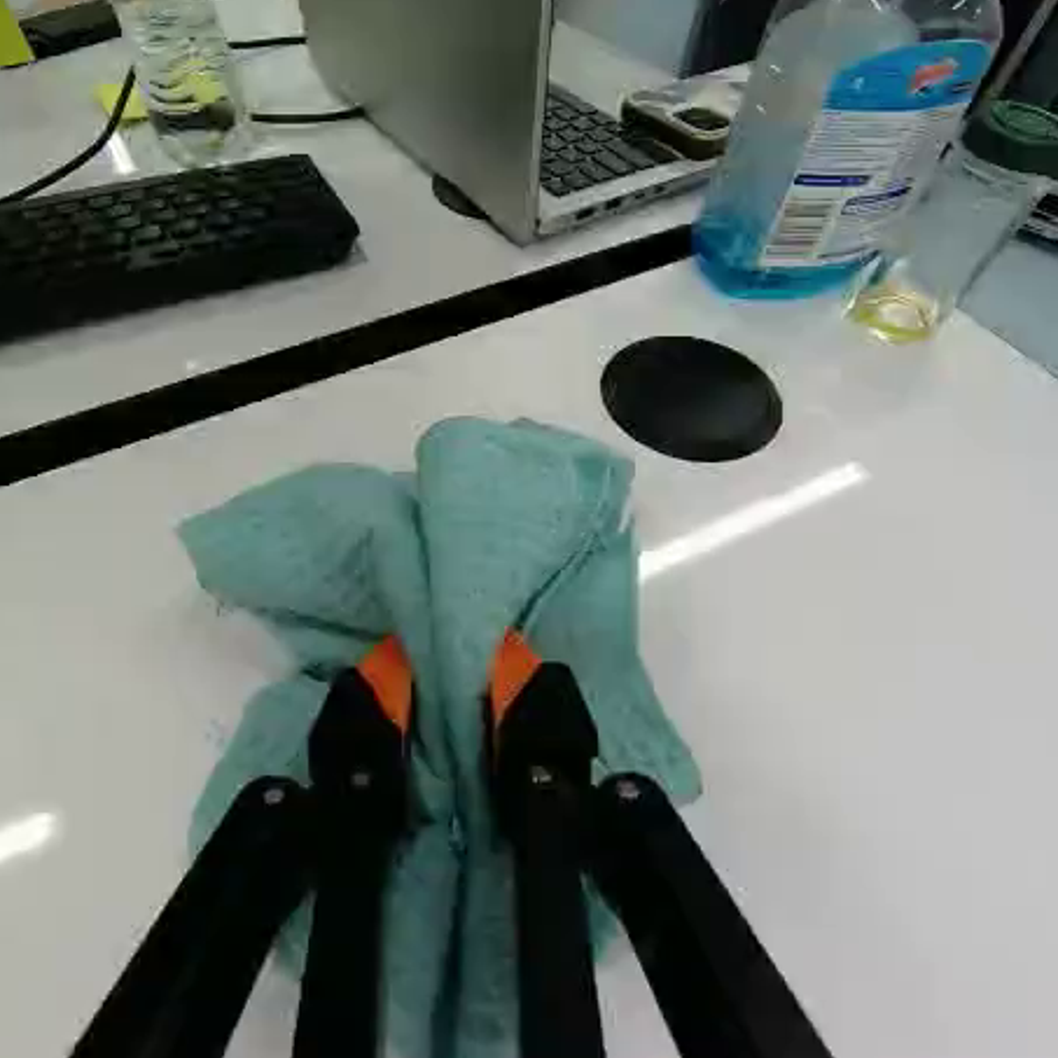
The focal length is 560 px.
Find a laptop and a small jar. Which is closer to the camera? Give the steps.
Laptop: at (493, 89), depth ≈ 29.1 cm
Small jar: at (1014, 148), depth ≈ 22.6 cm
Comparison: 22.6 < 29.1
Closer: small jar
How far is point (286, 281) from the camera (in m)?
0.331
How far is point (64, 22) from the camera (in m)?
0.564
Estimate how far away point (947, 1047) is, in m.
0.154
